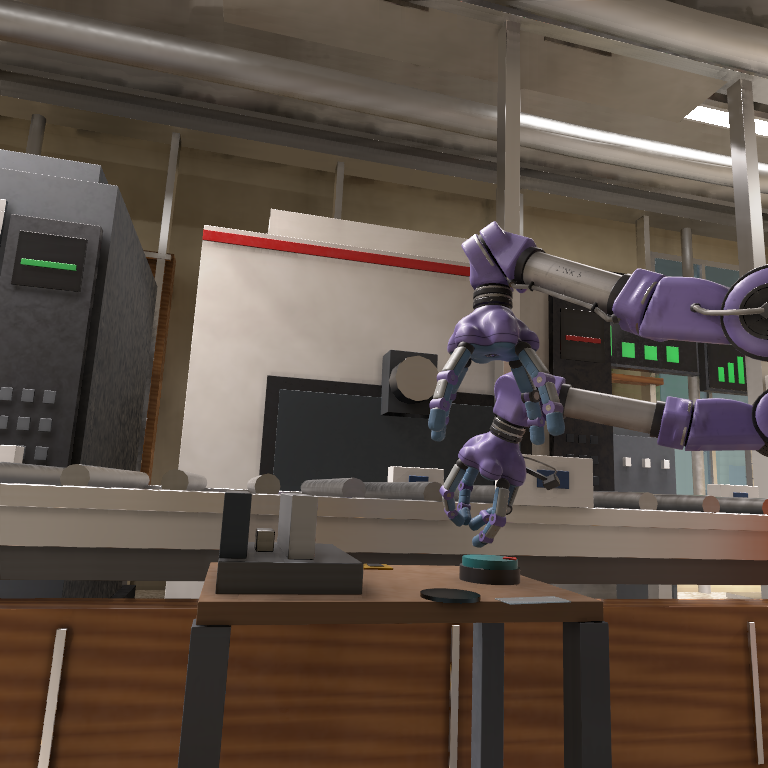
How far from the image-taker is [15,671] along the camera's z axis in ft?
4.033

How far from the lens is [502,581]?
1.017m

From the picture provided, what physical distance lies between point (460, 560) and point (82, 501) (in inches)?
38.56

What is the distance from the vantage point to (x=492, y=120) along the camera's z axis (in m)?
4.781

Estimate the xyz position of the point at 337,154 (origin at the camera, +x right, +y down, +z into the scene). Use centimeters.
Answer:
(-46.6, -230.0, 585.3)

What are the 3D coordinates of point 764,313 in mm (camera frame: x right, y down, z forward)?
(386, -72, 592)

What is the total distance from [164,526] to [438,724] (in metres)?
0.824

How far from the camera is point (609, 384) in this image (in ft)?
11.732

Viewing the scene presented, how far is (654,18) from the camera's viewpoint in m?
3.680

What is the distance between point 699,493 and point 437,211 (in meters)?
4.245

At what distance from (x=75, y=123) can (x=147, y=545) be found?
5.516m

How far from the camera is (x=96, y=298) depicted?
288.3 centimetres

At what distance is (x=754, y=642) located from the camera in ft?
5.448

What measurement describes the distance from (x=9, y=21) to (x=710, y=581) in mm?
5139

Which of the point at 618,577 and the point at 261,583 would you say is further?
the point at 618,577

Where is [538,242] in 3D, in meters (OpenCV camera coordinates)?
(1.811, -1.659, 6.846)

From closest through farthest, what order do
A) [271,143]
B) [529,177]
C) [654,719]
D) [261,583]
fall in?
[261,583] < [654,719] < [271,143] < [529,177]

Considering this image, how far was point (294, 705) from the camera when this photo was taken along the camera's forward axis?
1.350m

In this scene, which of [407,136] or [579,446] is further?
[407,136]

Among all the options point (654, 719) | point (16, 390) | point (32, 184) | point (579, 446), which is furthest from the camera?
point (579, 446)

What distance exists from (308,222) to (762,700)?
10.057 feet

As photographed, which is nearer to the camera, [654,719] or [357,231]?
[654,719]

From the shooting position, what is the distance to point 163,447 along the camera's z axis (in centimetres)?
547.3
